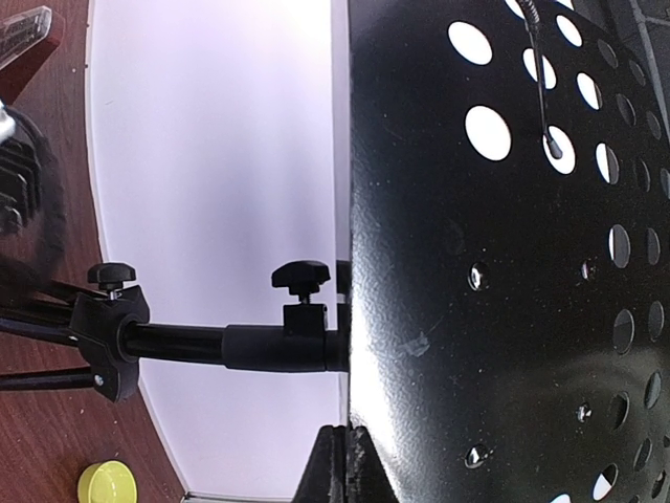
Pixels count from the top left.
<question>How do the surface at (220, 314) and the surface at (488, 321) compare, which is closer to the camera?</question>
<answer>The nearer one is the surface at (488, 321).</answer>
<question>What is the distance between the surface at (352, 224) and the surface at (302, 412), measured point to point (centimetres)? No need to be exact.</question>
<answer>Looks like 61 centimetres.</answer>
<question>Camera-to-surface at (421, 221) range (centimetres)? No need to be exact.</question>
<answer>Its depth is about 10 centimetres.</answer>
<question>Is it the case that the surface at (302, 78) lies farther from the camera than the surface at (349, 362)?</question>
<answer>Yes.</answer>
